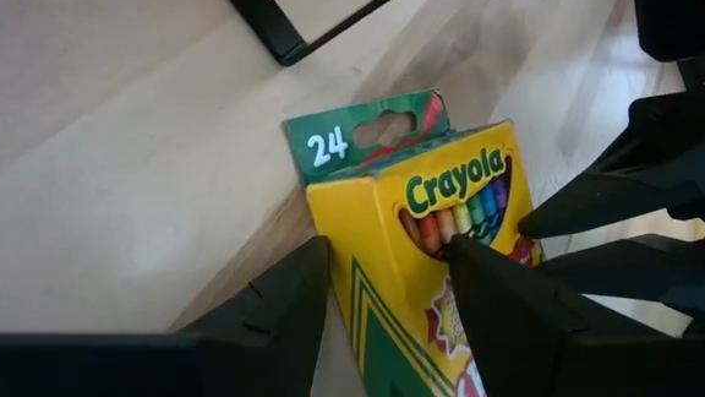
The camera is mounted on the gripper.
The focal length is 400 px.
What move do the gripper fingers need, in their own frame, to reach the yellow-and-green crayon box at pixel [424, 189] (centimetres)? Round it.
That's 1 cm right, 2 cm up and 0 cm back.

